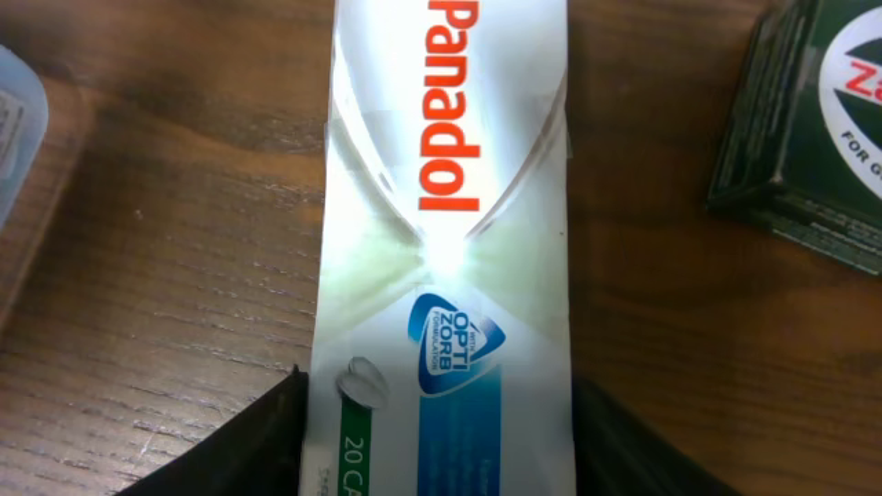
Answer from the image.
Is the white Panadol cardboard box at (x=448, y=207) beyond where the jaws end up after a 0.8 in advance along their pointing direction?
no
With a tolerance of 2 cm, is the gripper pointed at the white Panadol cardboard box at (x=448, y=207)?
no
